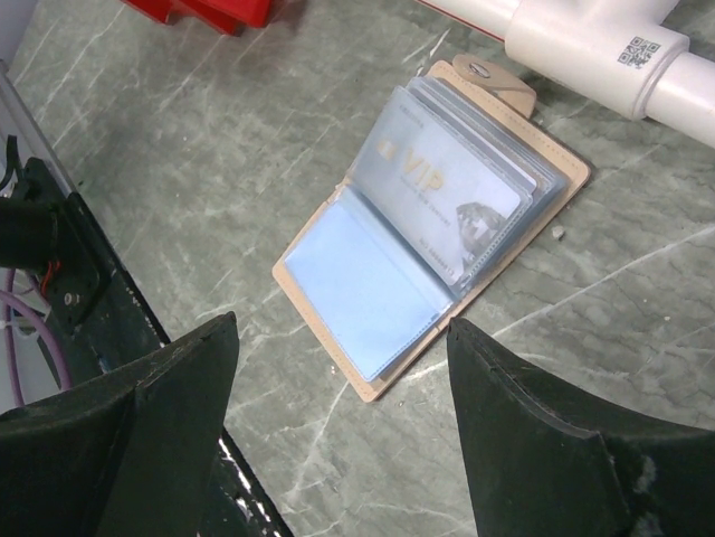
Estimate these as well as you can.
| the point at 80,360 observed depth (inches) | 16.3 |
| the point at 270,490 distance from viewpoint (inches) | 11.6 |
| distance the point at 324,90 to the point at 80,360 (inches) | 12.2 |
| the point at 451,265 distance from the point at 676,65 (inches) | 4.6 |
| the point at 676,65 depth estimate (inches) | 6.9 |
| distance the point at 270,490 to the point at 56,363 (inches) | 9.2 |
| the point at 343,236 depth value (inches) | 10.7 |
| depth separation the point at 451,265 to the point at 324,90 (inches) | 2.9 |
